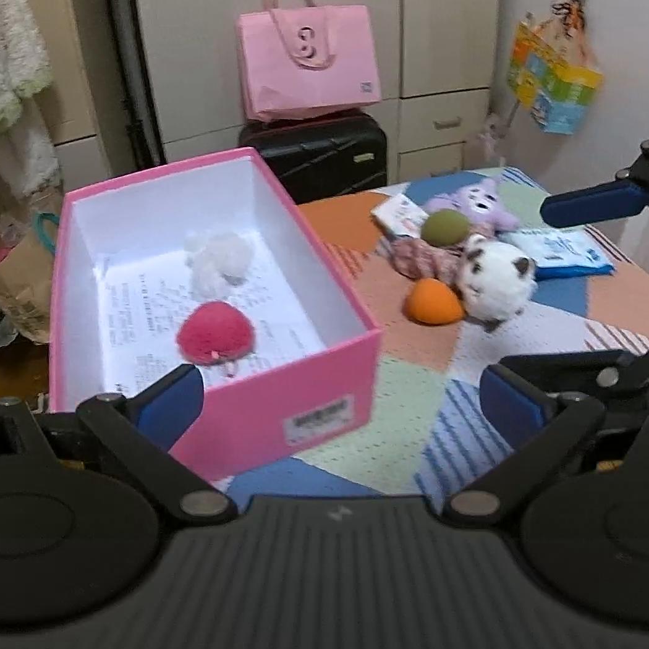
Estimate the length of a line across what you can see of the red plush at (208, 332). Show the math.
True size ≈ 5.6 cm
Edges: (189, 315), (240, 359)
Apparent size = √((240 - 189)² + (359 - 315)²) = 67 px
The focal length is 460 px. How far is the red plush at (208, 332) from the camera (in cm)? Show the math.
Depth = focal length × true size / apparent size = 460 × 5.6 / 67 = 38.4 cm
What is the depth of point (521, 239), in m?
0.48
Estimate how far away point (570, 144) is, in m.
1.10
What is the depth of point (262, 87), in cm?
99.4
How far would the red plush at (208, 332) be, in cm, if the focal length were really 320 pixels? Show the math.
Depth = focal length × true size / apparent size = 320 × 5.6 / 67 = 26.7 cm
